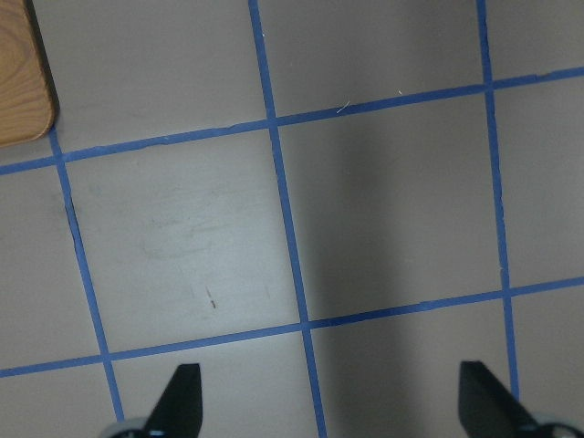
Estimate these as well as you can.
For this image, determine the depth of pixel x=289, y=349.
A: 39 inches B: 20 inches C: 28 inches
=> B: 20 inches
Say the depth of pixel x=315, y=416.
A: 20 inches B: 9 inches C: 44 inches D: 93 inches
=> A: 20 inches
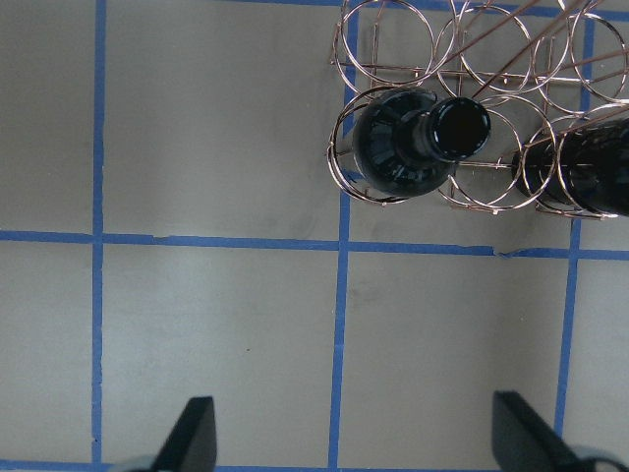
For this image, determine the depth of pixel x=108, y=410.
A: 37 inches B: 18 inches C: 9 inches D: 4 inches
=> B: 18 inches
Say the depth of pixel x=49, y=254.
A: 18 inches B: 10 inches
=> A: 18 inches
